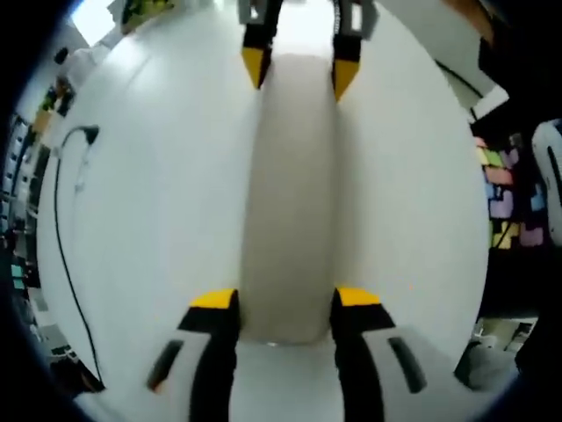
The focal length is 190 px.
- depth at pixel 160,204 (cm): 13
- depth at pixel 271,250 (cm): 10
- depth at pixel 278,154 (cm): 11
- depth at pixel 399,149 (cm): 14
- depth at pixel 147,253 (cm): 13
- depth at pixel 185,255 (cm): 13
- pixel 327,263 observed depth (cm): 10
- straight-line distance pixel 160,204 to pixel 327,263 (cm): 14
